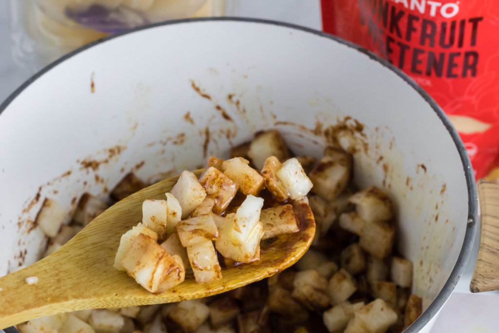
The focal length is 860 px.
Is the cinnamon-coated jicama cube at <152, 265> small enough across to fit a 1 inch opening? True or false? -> true
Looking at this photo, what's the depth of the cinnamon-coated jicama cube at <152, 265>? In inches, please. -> The estimated depth of the cinnamon-coated jicama cube at <152, 265> from the camera is 10.0 inches.
